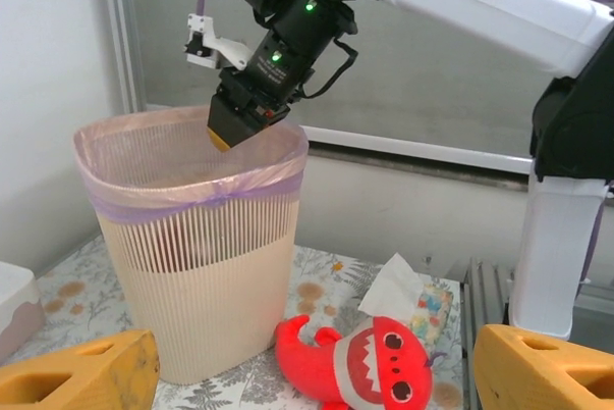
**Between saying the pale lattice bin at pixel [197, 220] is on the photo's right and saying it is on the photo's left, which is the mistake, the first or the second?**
the first

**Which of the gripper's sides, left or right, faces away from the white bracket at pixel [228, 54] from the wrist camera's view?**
right

